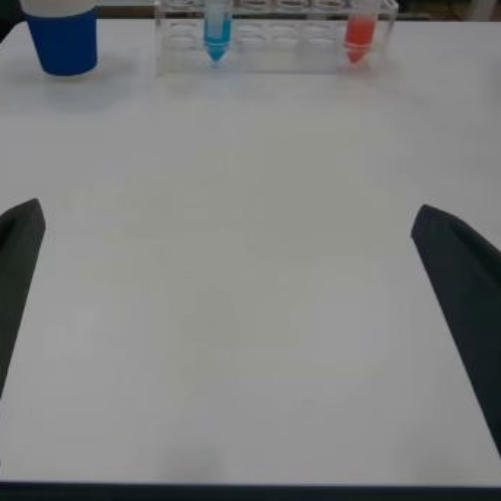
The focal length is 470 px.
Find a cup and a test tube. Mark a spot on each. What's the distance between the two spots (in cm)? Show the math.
Cup: at (60, 12), depth ≈ 44.0 cm
Test tube: at (216, 10), depth ≈ 46.0 cm
Gap in the image plane ≈ 14.8 cm
Depth gap = 46.0 − 44.0 = 2.0 cm
Distance = √(gap in the image plane² + depth gap²) = √(14.8² + 2.0²) = 14.9 cm
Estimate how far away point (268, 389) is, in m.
0.242
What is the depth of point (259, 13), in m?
0.499
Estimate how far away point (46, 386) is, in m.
0.244
